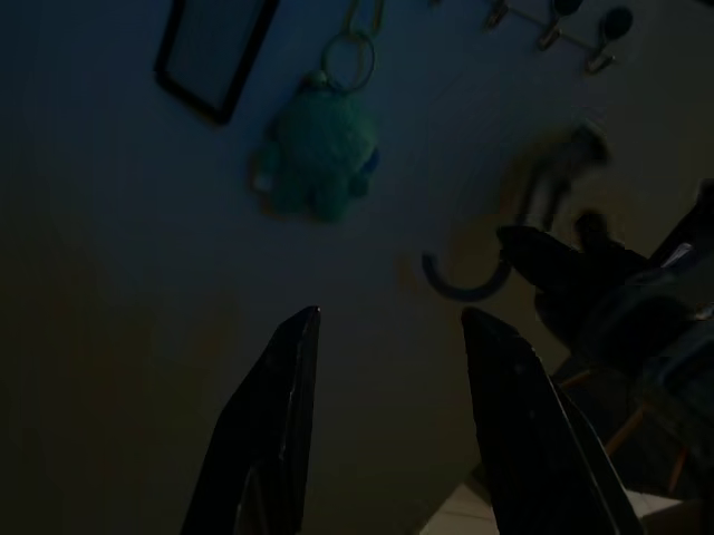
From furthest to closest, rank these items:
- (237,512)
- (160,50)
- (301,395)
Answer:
(160,50) → (301,395) → (237,512)

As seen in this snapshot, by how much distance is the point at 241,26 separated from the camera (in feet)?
0.909

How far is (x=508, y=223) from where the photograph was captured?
1.215ft

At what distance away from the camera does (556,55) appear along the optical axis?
1.007 feet

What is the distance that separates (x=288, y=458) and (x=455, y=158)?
0.306 metres

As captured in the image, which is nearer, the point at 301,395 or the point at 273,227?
the point at 301,395

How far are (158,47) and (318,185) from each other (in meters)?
0.134

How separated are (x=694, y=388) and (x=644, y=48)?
0.243 m

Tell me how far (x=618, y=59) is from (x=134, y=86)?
1.102ft

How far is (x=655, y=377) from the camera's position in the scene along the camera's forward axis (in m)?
0.208

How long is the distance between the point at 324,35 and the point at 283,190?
0.104 meters

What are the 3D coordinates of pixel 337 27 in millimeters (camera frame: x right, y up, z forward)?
(-13, 156, 286)

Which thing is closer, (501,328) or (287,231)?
(501,328)

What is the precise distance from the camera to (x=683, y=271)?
22.4 cm

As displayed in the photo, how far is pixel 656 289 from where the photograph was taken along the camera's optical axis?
0.221 m

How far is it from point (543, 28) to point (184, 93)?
245mm

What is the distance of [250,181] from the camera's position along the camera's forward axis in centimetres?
33.4

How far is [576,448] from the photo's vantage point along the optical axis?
0.066 metres

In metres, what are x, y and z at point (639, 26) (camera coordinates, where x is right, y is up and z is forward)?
(0.194, 0.166, 0.303)

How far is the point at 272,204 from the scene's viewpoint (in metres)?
0.323

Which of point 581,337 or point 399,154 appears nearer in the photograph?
point 581,337

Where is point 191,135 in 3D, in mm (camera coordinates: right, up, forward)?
(-117, 94, 314)

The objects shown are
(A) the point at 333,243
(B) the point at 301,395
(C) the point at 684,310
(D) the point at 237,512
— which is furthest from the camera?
(A) the point at 333,243
